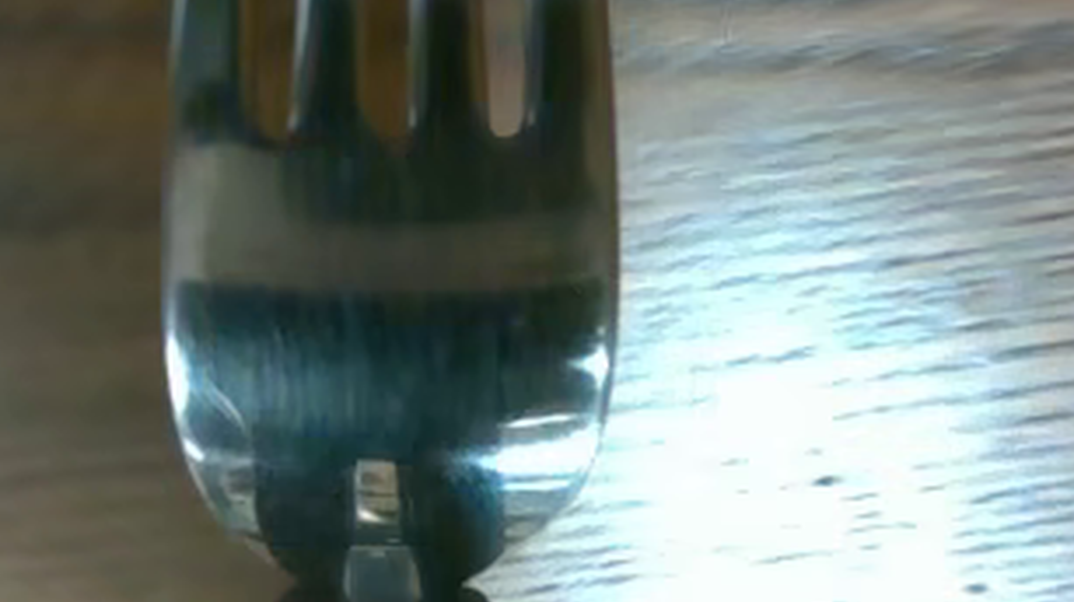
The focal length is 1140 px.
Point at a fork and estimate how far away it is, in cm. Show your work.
Position in the image: (390, 264)
Edge pixels: (166, 227), (613, 227)
Apparent size = 613 - 166 = 447 px
Physical size: about 3.0 cm
Depth = focal length * physical size / apparent size = 1140 * 3.0 / 447 = 7.7 cm
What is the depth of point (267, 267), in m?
0.074
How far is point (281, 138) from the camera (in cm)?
7.4
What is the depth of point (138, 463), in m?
0.092
